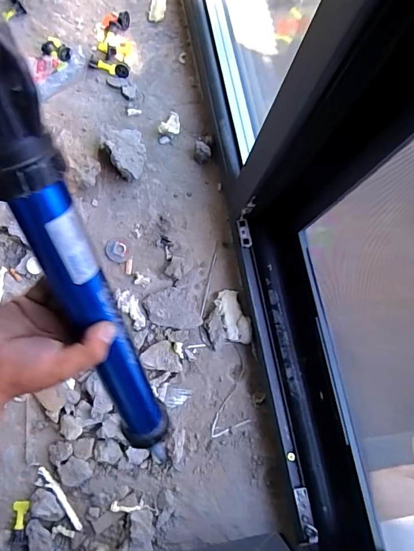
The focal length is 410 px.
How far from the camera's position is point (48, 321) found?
0.412m

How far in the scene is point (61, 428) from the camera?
2.206 feet

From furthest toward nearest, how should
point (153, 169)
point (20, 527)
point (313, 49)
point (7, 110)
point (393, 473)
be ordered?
1. point (393, 473)
2. point (153, 169)
3. point (20, 527)
4. point (313, 49)
5. point (7, 110)

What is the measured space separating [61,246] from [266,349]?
485 mm

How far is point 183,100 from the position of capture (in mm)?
862

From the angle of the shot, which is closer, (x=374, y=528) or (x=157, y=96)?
(x=374, y=528)

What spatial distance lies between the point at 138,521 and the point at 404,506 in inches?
30.32

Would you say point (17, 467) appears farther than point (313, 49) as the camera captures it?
Yes

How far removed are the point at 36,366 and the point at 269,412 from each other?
509mm

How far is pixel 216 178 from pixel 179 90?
211 millimetres

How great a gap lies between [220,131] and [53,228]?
54.7 centimetres

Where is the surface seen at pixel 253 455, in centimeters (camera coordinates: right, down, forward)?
(7.3, 30.8, 73.6)

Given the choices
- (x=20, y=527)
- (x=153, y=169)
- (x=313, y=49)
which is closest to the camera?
(x=313, y=49)

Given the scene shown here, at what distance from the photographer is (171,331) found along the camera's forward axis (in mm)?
749

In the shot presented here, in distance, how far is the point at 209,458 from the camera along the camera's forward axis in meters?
0.721

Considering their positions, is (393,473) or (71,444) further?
(393,473)

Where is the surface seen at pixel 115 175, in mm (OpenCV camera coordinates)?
(-190, -205, 808)

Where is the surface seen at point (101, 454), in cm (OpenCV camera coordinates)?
(-17.9, 29.5, 66.6)

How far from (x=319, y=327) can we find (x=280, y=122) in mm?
334

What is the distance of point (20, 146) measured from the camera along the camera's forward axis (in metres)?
0.273

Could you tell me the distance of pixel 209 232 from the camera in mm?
811

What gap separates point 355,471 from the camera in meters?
0.687

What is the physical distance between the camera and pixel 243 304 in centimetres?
77.4
